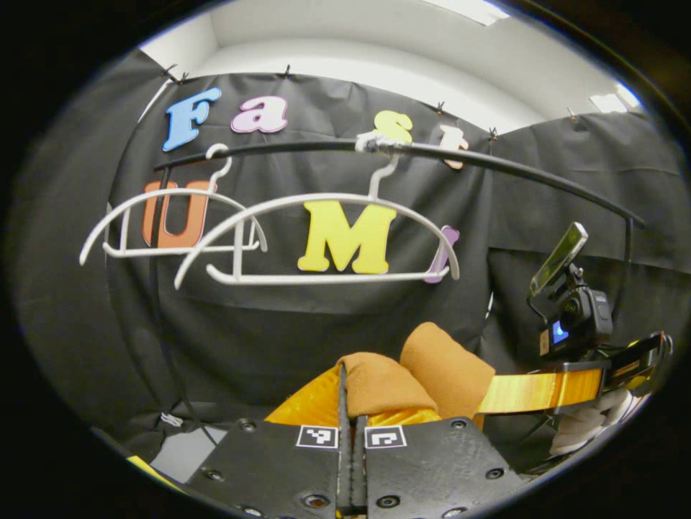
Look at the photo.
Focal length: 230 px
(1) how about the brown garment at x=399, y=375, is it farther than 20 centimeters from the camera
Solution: No.
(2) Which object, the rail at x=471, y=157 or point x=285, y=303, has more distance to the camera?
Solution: Point x=285, y=303.
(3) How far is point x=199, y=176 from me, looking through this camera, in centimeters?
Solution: 64.2 centimeters.
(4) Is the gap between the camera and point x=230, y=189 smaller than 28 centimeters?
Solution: No.
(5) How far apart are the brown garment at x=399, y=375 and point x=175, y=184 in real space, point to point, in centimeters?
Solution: 90.0 centimeters.
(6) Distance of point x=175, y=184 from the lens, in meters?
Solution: 0.619 meters.
